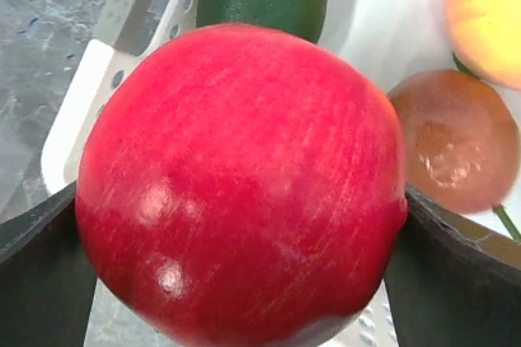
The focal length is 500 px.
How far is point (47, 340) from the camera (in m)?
0.101
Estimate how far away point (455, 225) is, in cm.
10.1
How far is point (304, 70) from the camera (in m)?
0.109
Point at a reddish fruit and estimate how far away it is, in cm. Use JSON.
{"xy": [242, 207], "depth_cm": 9.4}
